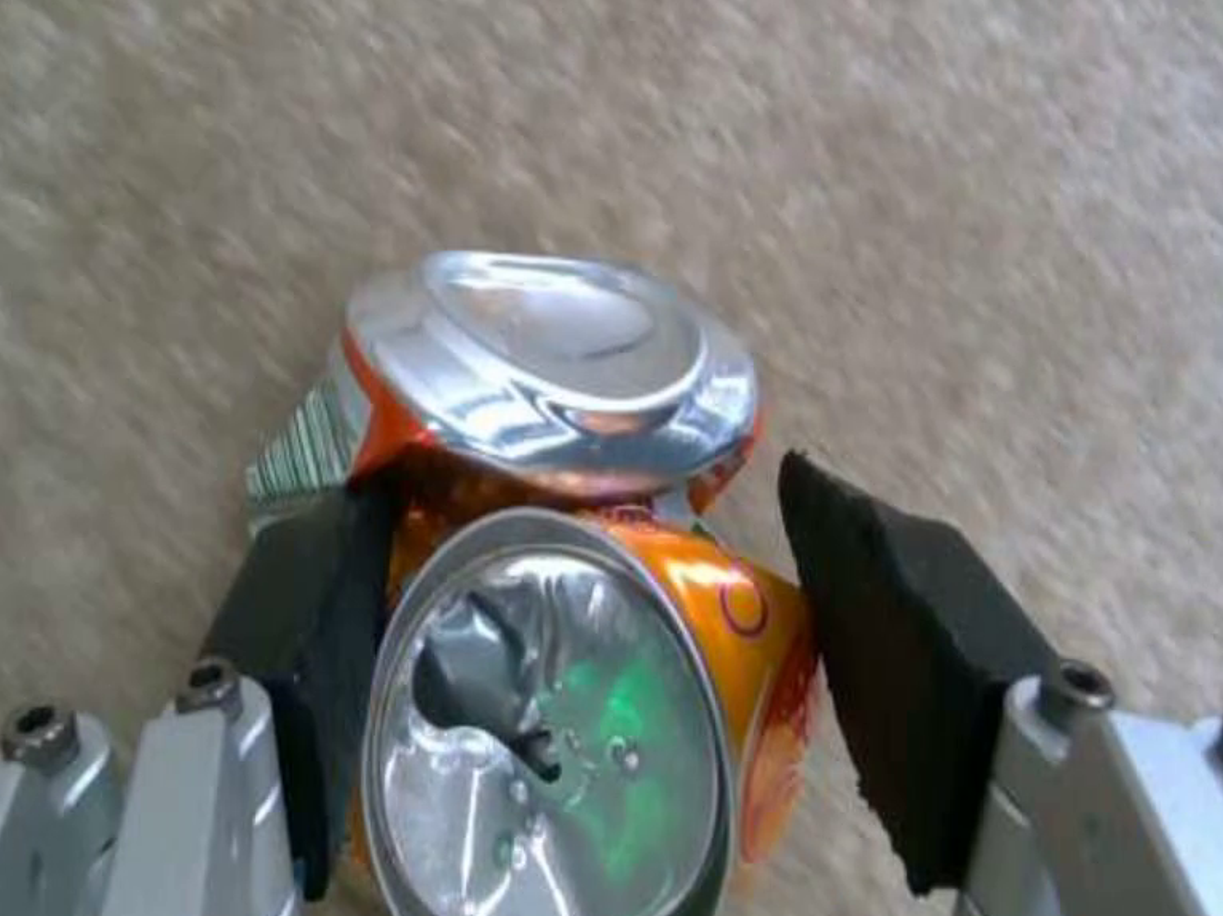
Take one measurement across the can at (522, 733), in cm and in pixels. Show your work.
Real size ≈ 5.7 cm
Edges: (379, 658), (743, 850)
Apparent size = √((743 − 379)² + (850 − 658)²) = 412 px
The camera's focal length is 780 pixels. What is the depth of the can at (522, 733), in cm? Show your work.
Depth = focal length × real size ÷ apparent size = 780 × 5.7 ÷ 412 = 10.8 cm
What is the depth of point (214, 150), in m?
0.140
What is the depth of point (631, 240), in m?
0.162
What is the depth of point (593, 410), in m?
0.116
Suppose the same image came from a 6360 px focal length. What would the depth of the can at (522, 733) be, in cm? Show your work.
Depth = focal length × real size ÷ apparent size = 6360 × 5.7 ÷ 412 = 88.0 cm
